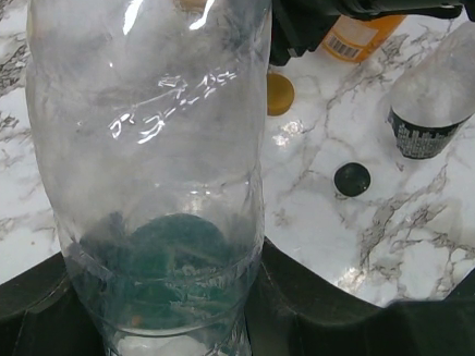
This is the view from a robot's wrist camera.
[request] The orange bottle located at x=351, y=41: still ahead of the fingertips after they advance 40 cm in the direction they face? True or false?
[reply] False.
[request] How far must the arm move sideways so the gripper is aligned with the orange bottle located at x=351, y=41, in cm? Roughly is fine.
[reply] 15 cm to the right.
